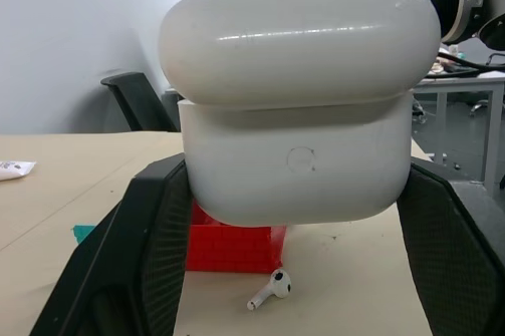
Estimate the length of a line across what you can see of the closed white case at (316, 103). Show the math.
Physical span: about 5.0 cm
Endpoints: (180, 115), (411, 96)
Span in pixels = sqrt((411 - 180)^2 + (115 - 96)^2) = 232 px
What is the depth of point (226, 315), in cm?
24.0
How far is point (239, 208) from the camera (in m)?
0.086
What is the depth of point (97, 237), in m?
0.067
